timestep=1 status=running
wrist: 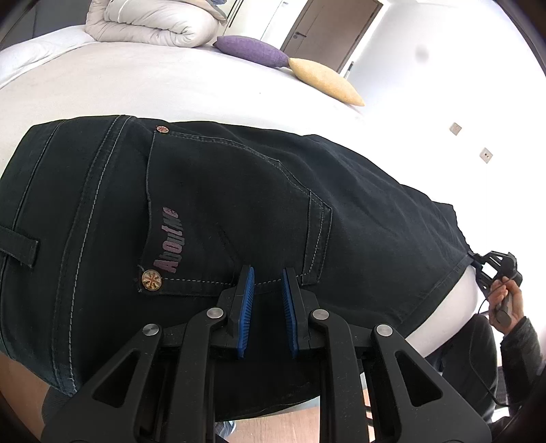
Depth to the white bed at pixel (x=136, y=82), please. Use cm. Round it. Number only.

30

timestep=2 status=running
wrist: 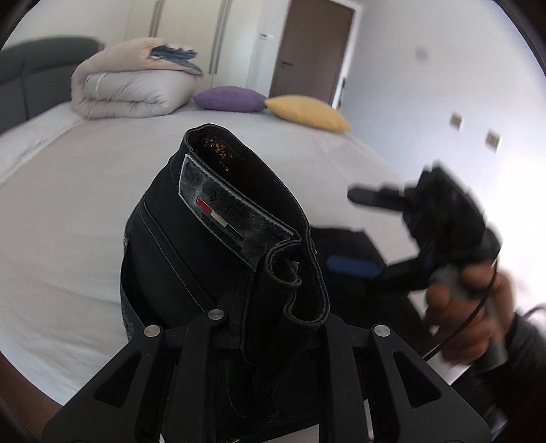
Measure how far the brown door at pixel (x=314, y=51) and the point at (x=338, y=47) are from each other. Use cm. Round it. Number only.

48

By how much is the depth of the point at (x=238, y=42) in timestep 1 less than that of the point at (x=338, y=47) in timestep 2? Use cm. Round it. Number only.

174

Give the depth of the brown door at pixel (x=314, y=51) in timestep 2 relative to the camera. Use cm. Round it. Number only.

260

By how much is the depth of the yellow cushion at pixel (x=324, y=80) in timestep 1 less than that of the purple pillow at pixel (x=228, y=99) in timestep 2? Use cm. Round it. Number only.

15

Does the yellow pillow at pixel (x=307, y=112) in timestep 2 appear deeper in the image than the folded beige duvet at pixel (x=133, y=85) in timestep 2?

Yes

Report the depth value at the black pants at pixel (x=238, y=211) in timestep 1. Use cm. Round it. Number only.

14

